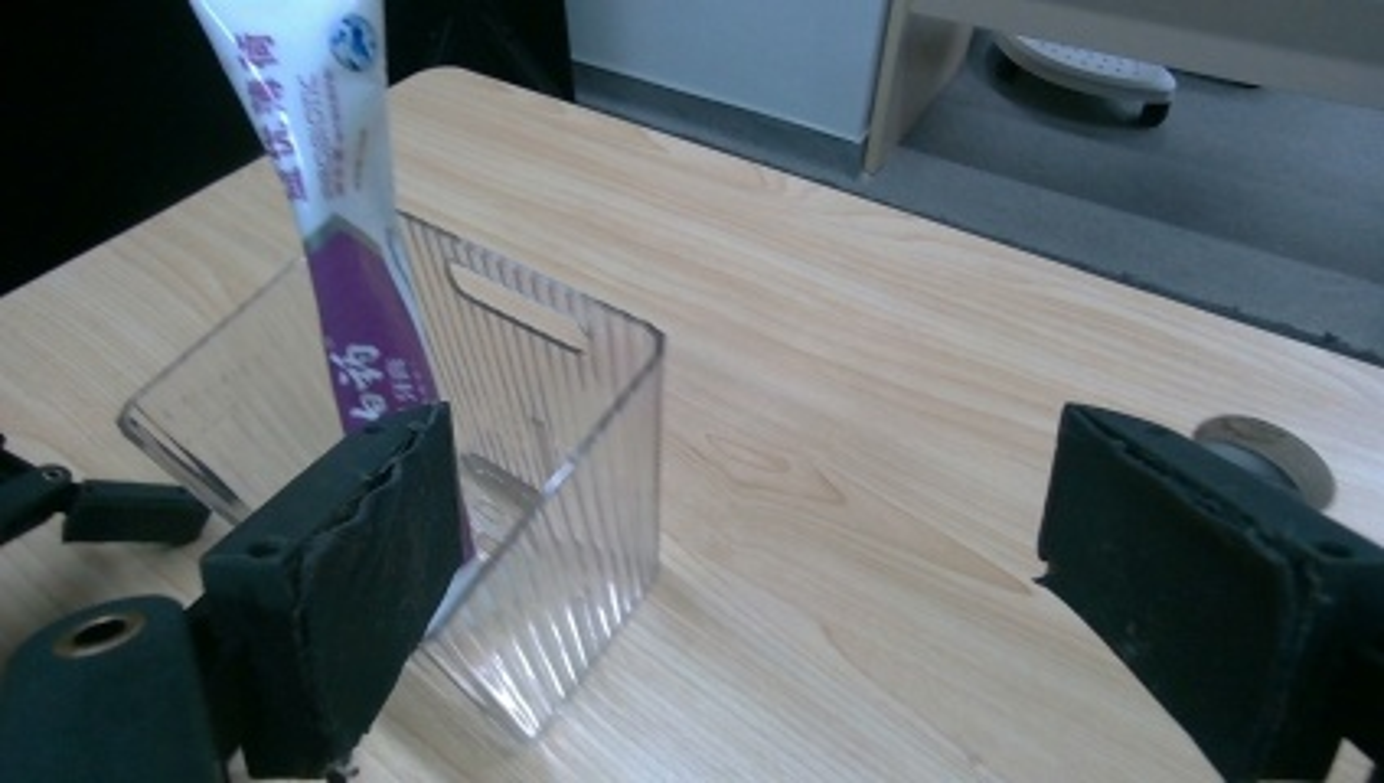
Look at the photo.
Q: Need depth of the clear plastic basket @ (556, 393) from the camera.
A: About 21.8 cm from the camera.
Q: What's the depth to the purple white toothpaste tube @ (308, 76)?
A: Maybe 16.4 cm.
